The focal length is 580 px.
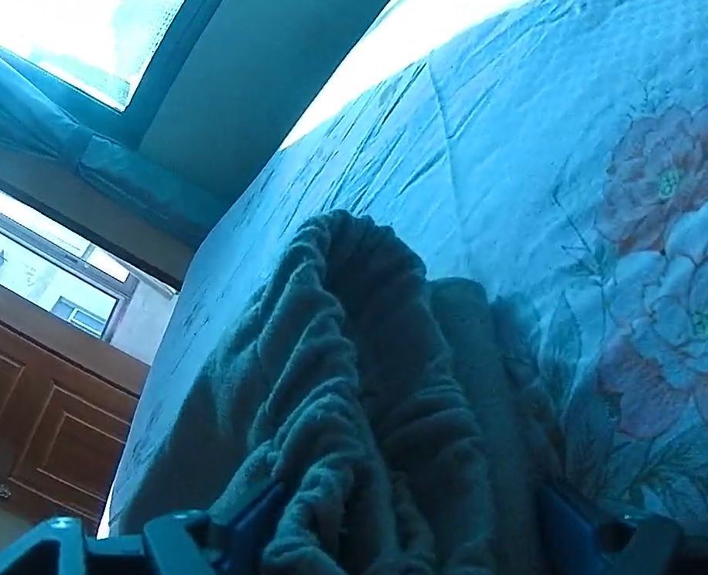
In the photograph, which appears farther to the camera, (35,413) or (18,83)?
(35,413)

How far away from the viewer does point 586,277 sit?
164 mm

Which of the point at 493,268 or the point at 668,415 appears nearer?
the point at 668,415

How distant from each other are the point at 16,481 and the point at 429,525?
2.439 m

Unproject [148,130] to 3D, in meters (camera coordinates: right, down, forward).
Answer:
(-0.675, -0.523, 1.761)

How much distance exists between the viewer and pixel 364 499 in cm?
11.6

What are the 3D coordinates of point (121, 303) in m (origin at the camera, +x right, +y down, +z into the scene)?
(-1.778, 0.084, 4.176)

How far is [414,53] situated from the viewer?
0.533 m

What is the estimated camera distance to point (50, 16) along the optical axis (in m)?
1.779

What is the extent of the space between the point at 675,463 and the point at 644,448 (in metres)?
0.010

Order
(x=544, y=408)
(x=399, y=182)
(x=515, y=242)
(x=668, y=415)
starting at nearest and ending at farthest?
(x=668, y=415)
(x=544, y=408)
(x=515, y=242)
(x=399, y=182)

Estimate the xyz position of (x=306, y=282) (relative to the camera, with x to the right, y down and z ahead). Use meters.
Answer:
(-0.014, -0.002, 0.167)

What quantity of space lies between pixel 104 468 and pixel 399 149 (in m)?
2.309

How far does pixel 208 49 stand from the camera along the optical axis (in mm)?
1598

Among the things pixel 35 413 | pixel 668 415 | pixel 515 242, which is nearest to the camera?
pixel 668 415

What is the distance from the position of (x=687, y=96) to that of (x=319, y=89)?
1.556 meters

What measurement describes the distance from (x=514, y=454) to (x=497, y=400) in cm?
1.8

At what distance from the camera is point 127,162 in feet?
5.713

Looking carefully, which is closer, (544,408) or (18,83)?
(544,408)

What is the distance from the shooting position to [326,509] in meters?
0.111

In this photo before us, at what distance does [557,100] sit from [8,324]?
2.755m

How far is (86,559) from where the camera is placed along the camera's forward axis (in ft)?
0.246

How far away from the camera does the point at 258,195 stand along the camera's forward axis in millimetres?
1118
